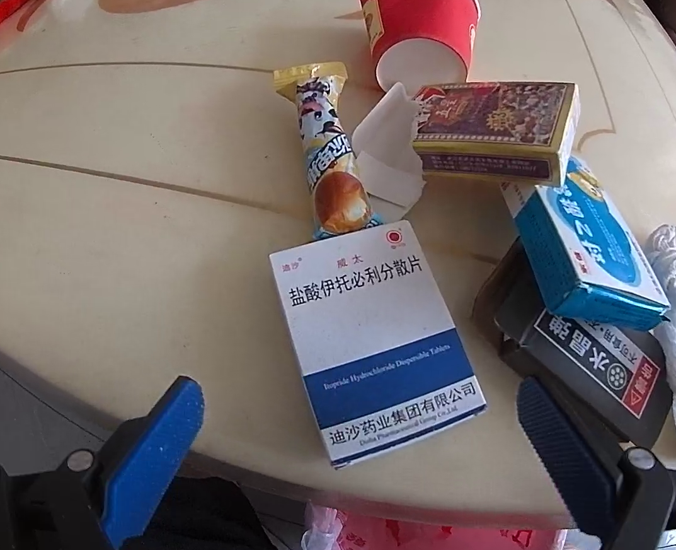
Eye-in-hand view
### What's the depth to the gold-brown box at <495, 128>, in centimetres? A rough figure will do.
15 centimetres

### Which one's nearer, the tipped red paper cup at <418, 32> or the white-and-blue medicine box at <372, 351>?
the white-and-blue medicine box

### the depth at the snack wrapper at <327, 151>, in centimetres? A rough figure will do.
16 centimetres

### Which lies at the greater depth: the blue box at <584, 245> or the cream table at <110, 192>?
the cream table

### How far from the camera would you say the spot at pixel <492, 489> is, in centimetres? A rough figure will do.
14 centimetres

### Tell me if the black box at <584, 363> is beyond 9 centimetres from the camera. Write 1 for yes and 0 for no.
1

